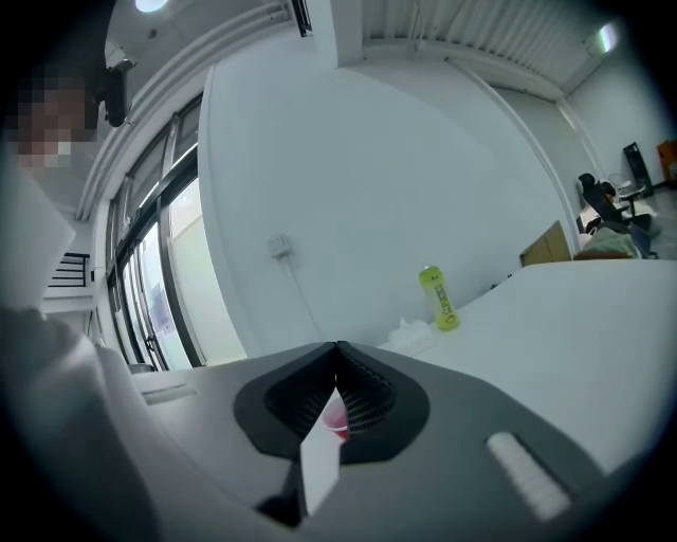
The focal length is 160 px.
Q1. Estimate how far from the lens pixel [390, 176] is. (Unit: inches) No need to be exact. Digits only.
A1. 26

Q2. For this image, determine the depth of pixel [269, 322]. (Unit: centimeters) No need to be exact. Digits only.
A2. 68

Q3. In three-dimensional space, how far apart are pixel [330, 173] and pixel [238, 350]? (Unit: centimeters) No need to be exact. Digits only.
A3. 136

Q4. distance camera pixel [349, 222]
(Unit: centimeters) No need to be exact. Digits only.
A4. 66

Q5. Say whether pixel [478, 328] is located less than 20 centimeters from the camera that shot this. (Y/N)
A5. N

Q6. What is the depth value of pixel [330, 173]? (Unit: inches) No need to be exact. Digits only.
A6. 27

